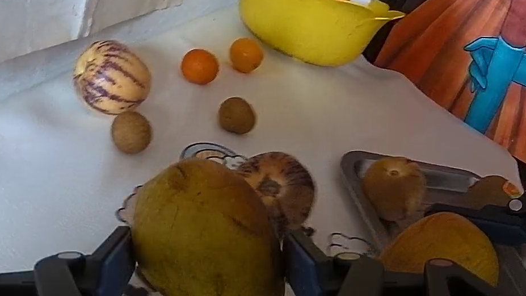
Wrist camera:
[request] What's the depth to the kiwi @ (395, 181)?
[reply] approximately 27.8 centimetres
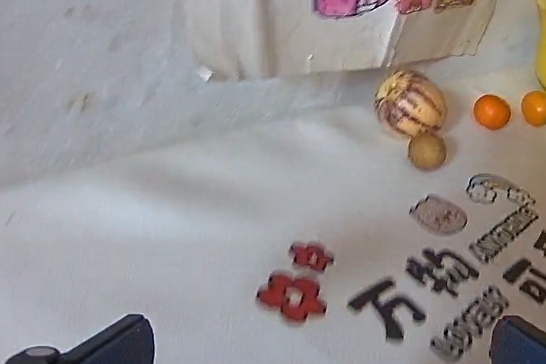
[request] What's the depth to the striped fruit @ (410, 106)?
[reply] approximately 36.8 centimetres
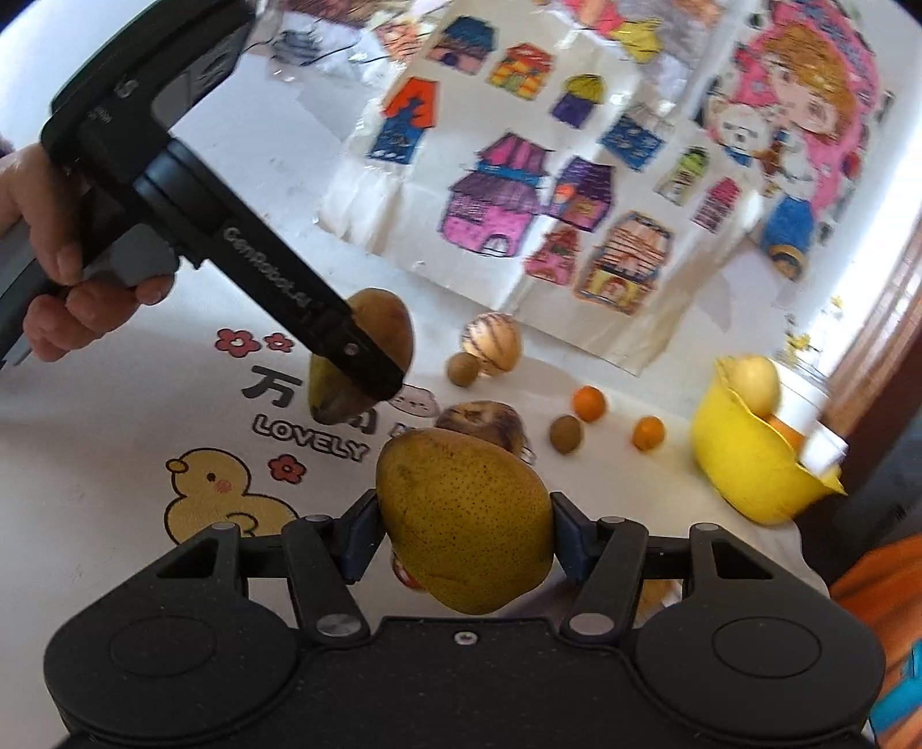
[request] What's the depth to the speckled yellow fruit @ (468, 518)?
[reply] approximately 10.9 centimetres
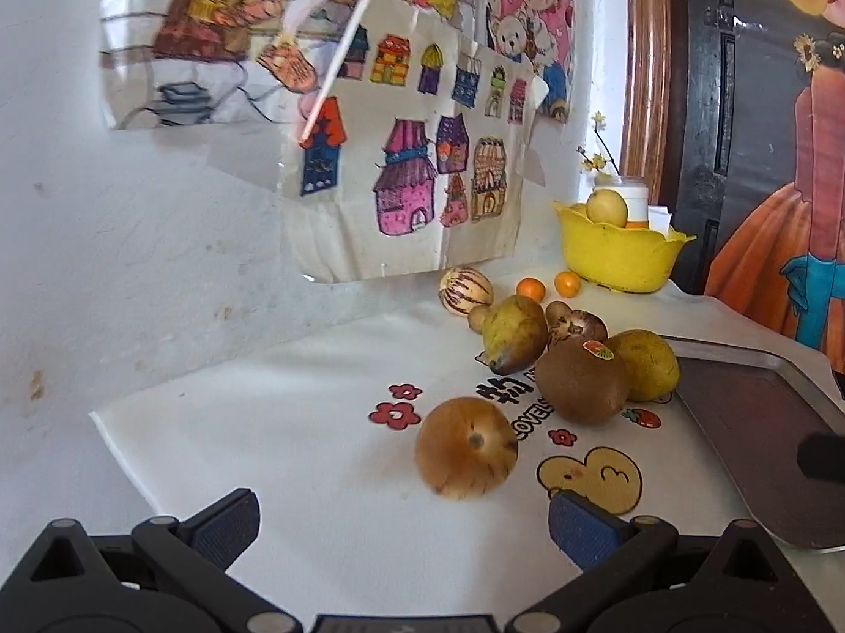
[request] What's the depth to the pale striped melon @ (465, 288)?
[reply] approximately 41.9 centimetres
